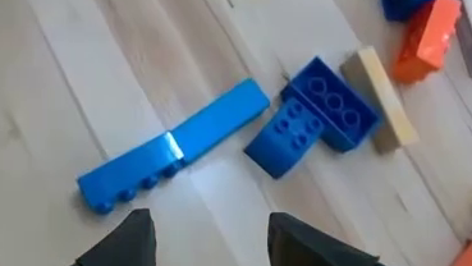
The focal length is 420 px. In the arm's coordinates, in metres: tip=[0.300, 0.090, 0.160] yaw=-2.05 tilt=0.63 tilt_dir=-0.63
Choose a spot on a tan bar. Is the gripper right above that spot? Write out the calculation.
Tan bar: pixel (379, 96)
Where the gripper would land: (164, 251)
Error right in the picture ≈ 0.149 m
Error up in the picture ≈ 0.107 m
Picture right, in the arm's axes = (cos(yaw), sin(yaw)) = (cos(-2.05), sin(-2.05)) = (-0.461, -0.887)
Picture up, in the arm's axes = (-sin(yaw), cos(yaw)) = (0.887, -0.461)
Move = error right × picture right + error up × picture up = 0.149 × (-0.461, -0.887) + 0.107 × (0.887, -0.461) = (0.026, -0.181) m
Target = tip + move = (0.300, 0.090) + (0.026, -0.181) = (0.326, -0.091) m
Distance to move = √(0.026² + (-0.181)²) = 0.183 m
Lined up (within 0.02 m)? 0.183 ≥ 0.02, so no
